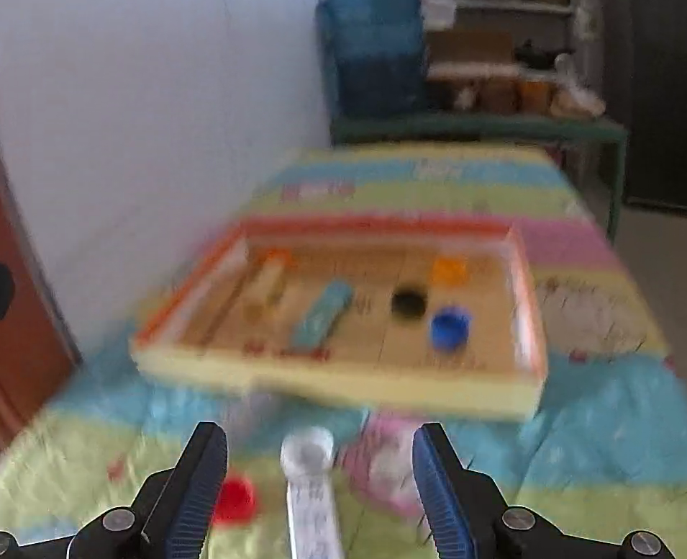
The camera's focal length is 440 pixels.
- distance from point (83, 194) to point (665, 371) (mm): 530
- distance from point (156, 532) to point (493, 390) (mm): 227
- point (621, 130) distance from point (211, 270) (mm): 1086
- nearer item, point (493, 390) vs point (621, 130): point (493, 390)
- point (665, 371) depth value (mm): 276
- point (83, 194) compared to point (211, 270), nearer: point (83, 194)
